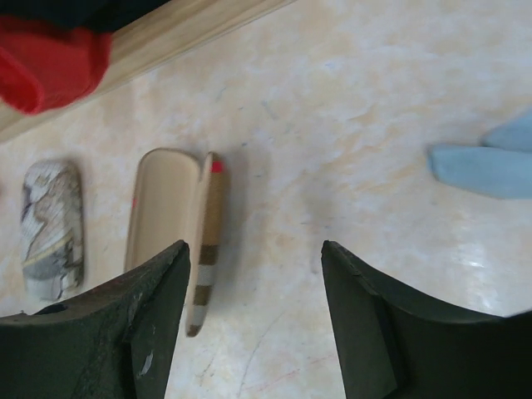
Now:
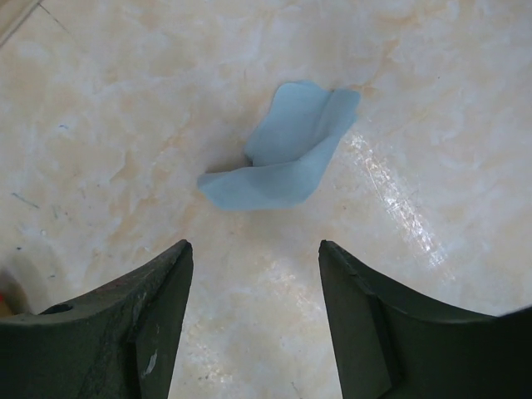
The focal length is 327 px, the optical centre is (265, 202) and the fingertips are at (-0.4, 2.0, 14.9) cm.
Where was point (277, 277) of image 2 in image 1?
[459, 258]
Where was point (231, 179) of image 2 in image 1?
[460, 154]
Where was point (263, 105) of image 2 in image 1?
[520, 107]
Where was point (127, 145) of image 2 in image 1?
[377, 98]
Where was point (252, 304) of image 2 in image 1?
[422, 272]
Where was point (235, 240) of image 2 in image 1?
[435, 210]
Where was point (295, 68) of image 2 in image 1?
out of view
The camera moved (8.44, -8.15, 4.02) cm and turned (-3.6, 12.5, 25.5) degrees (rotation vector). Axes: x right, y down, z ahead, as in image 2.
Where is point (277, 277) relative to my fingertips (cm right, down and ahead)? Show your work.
In image 1: (459, 258)
Lens distortion: small
With the camera's turn undone = (459, 258) rotated by (3.6, -12.5, -25.5) degrees = (374, 168)
Parallax in y = 168 − 277 = -109 px
Pixels from centre = 168 − 202 = -34 px
Depth = (focal length × move down − pixels from centre × move ahead) ÷ parallax = (327 × (-8.15) − (-34) × 4.02) ÷ (-109) = (-2665.05 − (-136.68)) ÷ (-109) = -2528.37 ÷ (-109) = 23.2 cm
Right of the camera = (x − centre x) × depth ÷ focal length = (277 − 265) × 23.2 ÷ 327 = 0.9 cm
Down from the camera = (y − centre y) × depth ÷ focal length = (277 − 202) × 23.2 ÷ 327 = 5.3 cm
From the fingertips = (right, down, depth) − fingertips = (0.9, 5.3, 23.2) − (-0.4, 2.0, 14.9) = (1.3, 3.3, 8.3) cm
If I closed now, would that point be between the fingertips? no
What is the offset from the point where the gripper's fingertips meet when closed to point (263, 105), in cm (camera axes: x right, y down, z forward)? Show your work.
In image 1: (520, 107)
Lens distortion: small
With the camera's turn undone = (520, 107) rotated by (3.6, -12.5, -25.5) degrees = (367, 19)
Parallax in x = 367 − 263 = 104 px
Pixels from centre = 367 − 265 = 102 px
Depth = (focal length × move right − pixels from centre × move ahead) ÷ parallax = (327 × 8.44 − 102 × 4.02) ÷ 104 = (2759.88 − 410.04) ÷ 104 = 2349.84 ÷ 104 = 22.6 cm
Right of the camera = (x − centre x) × depth ÷ focal length = (263 − 265) × 22.6 ÷ 327 = -0.1 cm
Down from the camera = (y − centre y) × depth ÷ focal length = (105 − 202) × 22.6 ÷ 327 = -6.7 cm
From the fingertips = (right, down, depth) − fingertips = (-0.1, -6.7, 22.6) − (-0.4, 2.0, 14.9) = (0.3, -8.7, 7.7) cm
If I closed now, would that point be between the fingertips? no
